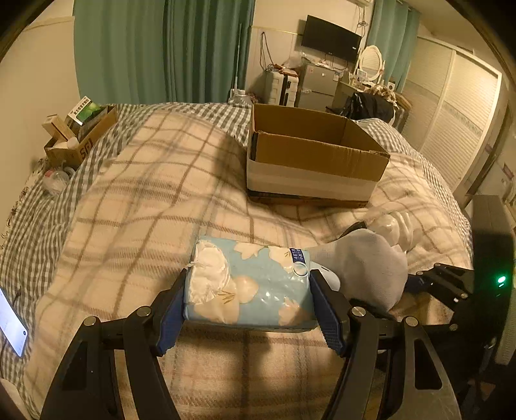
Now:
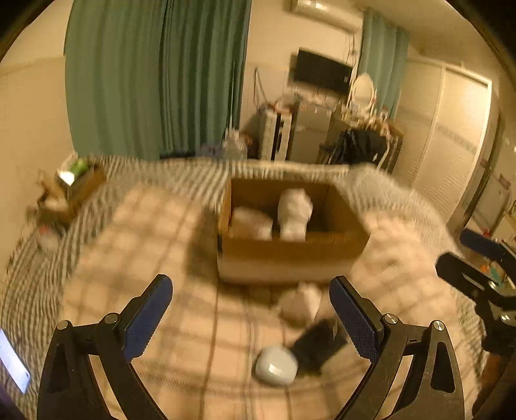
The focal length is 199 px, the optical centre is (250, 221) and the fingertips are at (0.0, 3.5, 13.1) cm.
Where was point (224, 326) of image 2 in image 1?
[260, 225]
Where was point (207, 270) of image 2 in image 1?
[234, 182]
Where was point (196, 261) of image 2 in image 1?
[223, 173]
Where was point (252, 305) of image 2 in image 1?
[281, 217]
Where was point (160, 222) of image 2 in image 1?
[184, 138]
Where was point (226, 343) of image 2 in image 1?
[265, 239]
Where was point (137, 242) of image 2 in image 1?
[160, 155]
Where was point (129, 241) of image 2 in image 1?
[151, 154]
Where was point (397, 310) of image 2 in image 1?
[419, 229]
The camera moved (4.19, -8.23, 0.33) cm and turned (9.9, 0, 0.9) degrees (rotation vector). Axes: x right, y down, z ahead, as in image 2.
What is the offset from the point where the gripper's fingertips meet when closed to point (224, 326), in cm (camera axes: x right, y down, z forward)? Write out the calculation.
Match in image 1: (260, 225)
Lens distortion: too large to triangulate
Estimated depth ≈ 21.1 cm
Right of the camera ≈ -3.1 cm
Down from the camera ≈ 12.5 cm
Offset = (right, down, depth) − fingertips = (-3.1, 12.5, 21.1) − (0.0, 3.5, 13.1) = (-3.1, 9.0, 8.0) cm
Between the fingers? no
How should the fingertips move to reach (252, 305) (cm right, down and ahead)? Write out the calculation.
Match in image 1: (281, 217)
Lens distortion: too large to triangulate
Estimated depth ≈ 28.1 cm
Right of the camera ≈ 0.3 cm
Down from the camera ≈ 12.6 cm
Offset = (right, down, depth) − fingertips = (0.3, 12.6, 28.1) − (0.0, 3.5, 13.1) = (0.3, 9.1, 15.0) cm
Between the fingers? no
